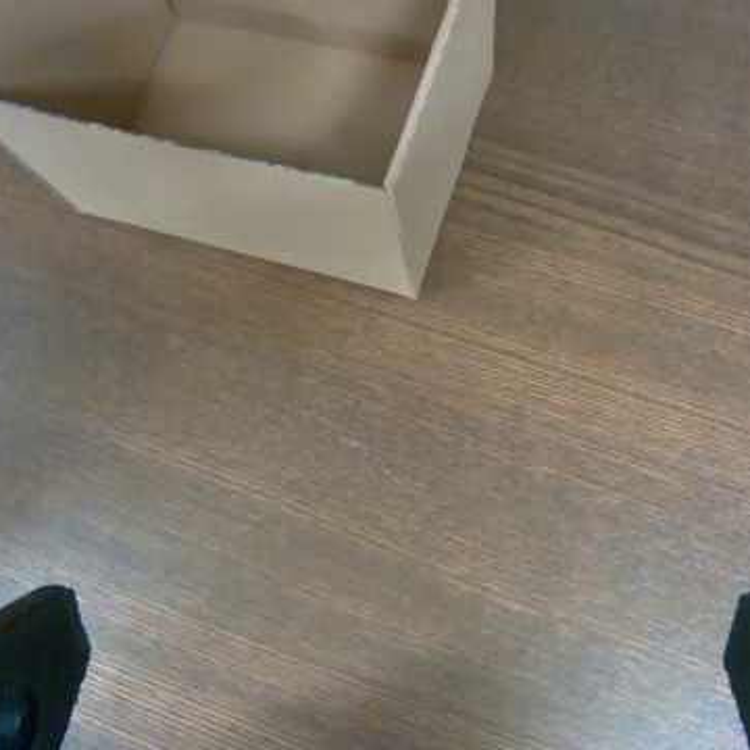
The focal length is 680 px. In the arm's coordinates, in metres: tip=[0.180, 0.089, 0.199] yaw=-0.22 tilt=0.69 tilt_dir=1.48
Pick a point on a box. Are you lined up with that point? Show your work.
Box: at (251, 126)
Where the gripper would land, going straight down: (457, 570)
Offset right in the image ≈ -0.111 m
Offset up in the image ≈ 0.230 m
Image right, in the arm's axes = (cos(yaw), sin(yaw)) = (cos(-0.22), sin(-0.22)) = (0.976, -0.218)
Image up, in the arm's axes = (-sin(yaw), cos(yaw)) = (0.218, 0.976)
Move = offset right · image right + offset up · image up = -0.111 · (0.976, -0.218) + 0.230 · (0.218, 0.976) = (-0.058, 0.249) m
Goal = tip + move = (0.180, 0.089) + (-0.058, 0.249) = (0.122, 0.338) m
Length of the move = √((-0.058)² + 0.249²) = 0.256 m
Lined up (within 0.02 m)? 0.256 ≥ 0.02, so no
